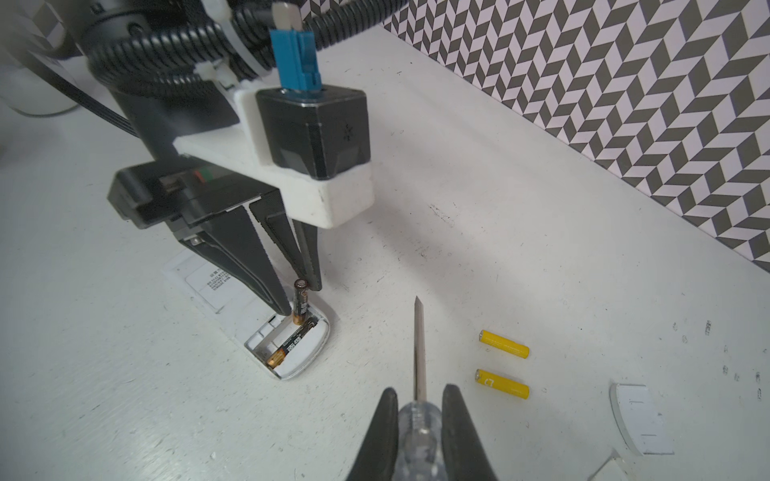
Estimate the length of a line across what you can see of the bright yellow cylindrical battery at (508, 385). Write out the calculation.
Real size ≈ 4.5 cm
Opposite edges: (475, 374), (529, 393)
Size in the image = √((529 − 475)² + (393 − 374)²) = 57 px
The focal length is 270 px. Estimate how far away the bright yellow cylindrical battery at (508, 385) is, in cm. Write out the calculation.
Distance = focal length × real size / size in the image = 270 × 4.5 / 57 = 21.3 cm
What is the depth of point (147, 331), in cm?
20.8
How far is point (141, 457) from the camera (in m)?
0.170
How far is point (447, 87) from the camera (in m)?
0.515
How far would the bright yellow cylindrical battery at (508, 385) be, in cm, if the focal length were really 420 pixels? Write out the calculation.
Distance = focal length × real size / size in the image = 420 × 4.5 / 57 = 33.2 cm
